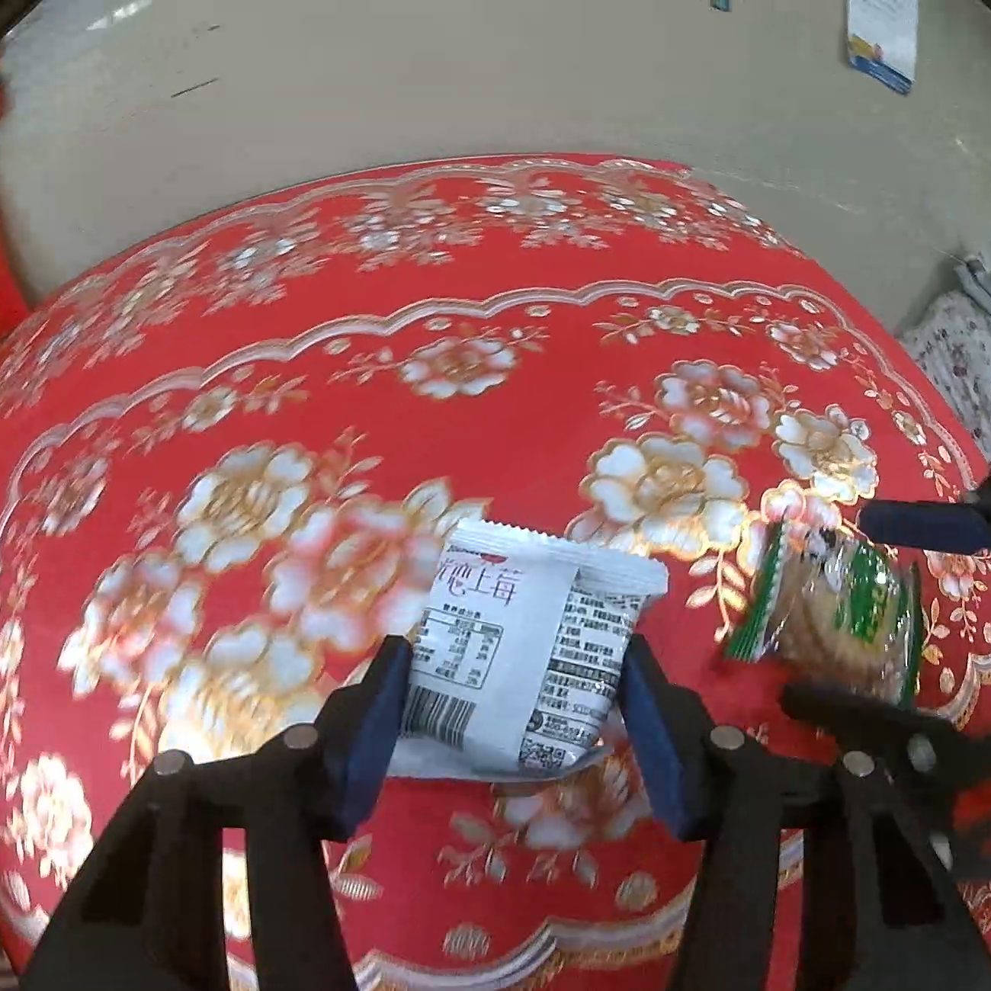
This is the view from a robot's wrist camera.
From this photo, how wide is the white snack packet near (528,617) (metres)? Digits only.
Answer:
0.050
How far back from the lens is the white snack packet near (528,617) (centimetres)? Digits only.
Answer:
11.2
